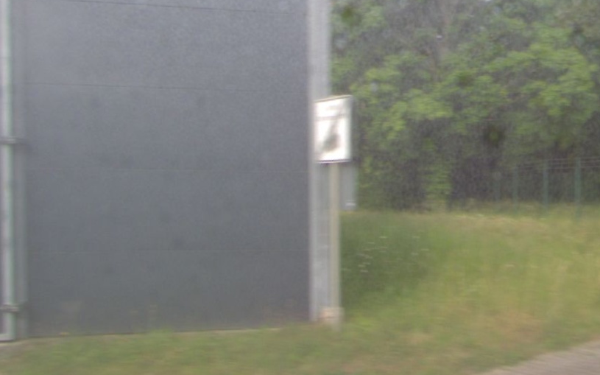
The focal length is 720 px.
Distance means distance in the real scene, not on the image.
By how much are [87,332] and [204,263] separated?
129cm

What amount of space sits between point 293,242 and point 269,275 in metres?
0.41

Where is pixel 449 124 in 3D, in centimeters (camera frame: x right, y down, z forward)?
(636, -256, 3015)

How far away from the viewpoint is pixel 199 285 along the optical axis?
7.78m

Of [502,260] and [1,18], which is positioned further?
[502,260]

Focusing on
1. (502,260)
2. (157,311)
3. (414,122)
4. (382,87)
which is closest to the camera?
(157,311)

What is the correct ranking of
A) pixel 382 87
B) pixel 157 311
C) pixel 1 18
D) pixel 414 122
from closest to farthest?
1. pixel 157 311
2. pixel 1 18
3. pixel 382 87
4. pixel 414 122

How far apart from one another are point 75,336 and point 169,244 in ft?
4.02

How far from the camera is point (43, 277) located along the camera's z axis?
7.72 meters

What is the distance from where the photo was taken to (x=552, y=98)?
2737cm

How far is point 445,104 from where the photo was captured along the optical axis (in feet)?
104

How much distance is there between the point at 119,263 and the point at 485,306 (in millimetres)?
3842

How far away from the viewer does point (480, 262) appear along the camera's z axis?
904 cm

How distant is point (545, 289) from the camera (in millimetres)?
7980

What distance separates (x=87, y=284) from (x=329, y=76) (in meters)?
3.18

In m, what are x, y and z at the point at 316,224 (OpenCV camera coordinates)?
(0.19, 0.38, 7.84)

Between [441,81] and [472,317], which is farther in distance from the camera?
[441,81]

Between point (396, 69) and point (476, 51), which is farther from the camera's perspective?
point (476, 51)

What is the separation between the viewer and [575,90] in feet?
89.9

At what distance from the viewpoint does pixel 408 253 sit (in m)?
11.0

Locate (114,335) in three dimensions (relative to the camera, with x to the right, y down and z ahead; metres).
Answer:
(-1.80, 1.42, 7.68)

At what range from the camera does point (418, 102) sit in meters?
27.9

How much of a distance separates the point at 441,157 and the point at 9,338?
25.4 metres
